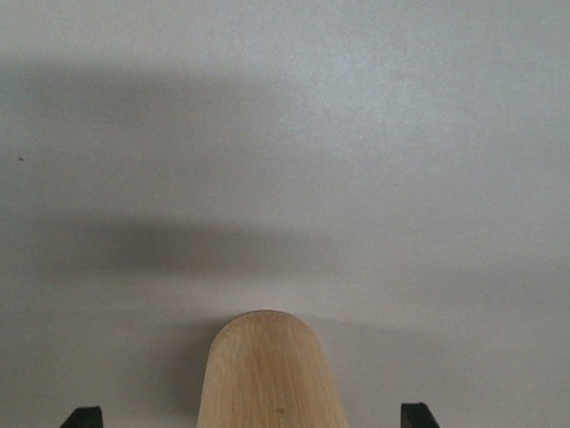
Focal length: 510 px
Query: For pixel [535, 356] and pixel [133, 182], whose distance to the camera is larger?
Result: pixel [535, 356]
Query: Distance between pixel [547, 136] and pixel [185, 264] please
Answer in cm.
Result: 24.2
Query: Could you estimate how far pixel [185, 264] is from the camera in cm?
Result: 32.0
Query: From this vantage point, how far off is pixel [548, 401] in cm?
Result: 36.5
Query: So is pixel [345, 225] further from the camera than 51 cm, would you say?
Result: No.
Query: Pixel [161, 239] closer than 20 cm to the lens?
Result: No.
